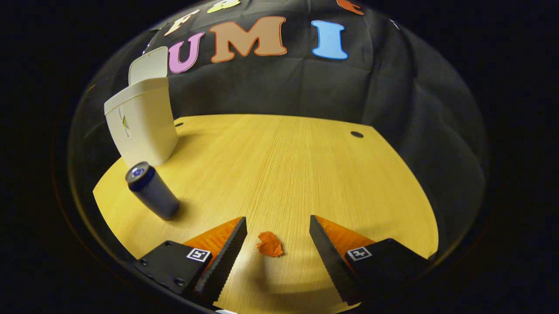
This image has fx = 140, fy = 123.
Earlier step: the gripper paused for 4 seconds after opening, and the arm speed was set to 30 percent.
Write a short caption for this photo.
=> A gripper reaches toward a small orange item on a tabletop, with a dark can and a white bin off to the left.
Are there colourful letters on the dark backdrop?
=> Yes, there are several colourful letters on the dark backdrop.
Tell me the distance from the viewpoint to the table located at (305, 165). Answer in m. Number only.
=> 0.320
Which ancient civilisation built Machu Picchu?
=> Machu Picchu was built by the Inca.
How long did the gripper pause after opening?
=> The gripper paused for 4 seconds after opening.
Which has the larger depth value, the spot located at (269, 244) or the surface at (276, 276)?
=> spot located at (269, 244)
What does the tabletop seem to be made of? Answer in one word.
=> Wood
